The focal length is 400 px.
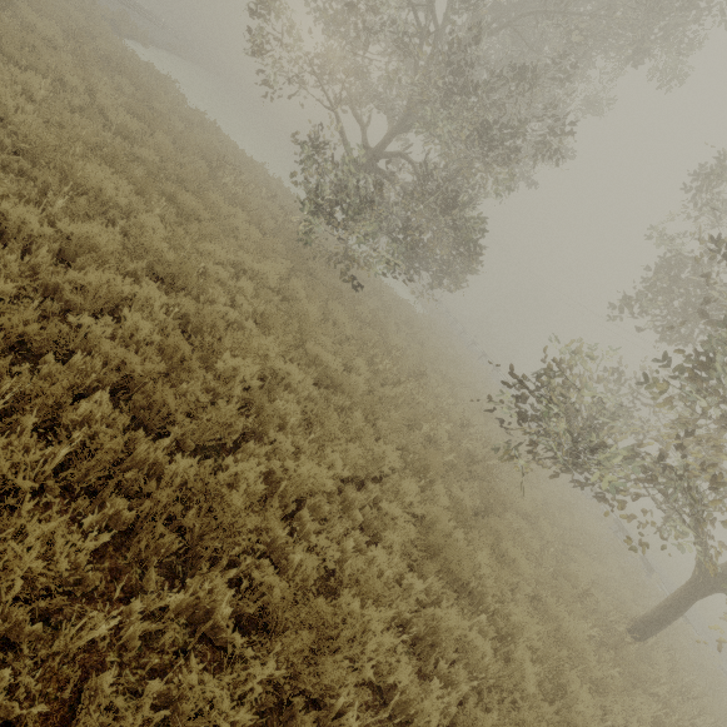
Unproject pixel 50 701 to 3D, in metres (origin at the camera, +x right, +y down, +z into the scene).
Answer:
(-1.76, 1.90, 2.21)

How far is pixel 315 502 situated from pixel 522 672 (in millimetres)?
3731

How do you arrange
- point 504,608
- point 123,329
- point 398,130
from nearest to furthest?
point 123,329 < point 504,608 < point 398,130

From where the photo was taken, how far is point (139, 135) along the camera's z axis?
9.43 metres

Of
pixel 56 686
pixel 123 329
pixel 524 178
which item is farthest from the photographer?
pixel 524 178

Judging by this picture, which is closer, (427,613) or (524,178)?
(427,613)

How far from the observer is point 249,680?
2.71 metres

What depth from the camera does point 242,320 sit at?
6.81 m

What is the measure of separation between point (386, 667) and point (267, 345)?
4.01 meters

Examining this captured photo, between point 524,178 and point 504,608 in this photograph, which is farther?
point 524,178

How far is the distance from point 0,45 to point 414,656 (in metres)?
12.2

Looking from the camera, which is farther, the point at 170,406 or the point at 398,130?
the point at 398,130

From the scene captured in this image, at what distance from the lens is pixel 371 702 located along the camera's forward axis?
3.68 metres

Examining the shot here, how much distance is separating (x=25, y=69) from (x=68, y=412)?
9147 mm

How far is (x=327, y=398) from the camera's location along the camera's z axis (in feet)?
23.6

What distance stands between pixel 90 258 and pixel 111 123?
646 cm

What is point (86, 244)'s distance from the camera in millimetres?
4994

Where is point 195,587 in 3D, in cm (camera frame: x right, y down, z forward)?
(-123, 165, 291)

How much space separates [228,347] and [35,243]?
2372 millimetres

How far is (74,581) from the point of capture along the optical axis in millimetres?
2615

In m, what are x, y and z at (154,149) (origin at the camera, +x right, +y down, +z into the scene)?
(-4.84, -4.95, 9.32)

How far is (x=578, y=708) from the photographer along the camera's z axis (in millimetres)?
5167
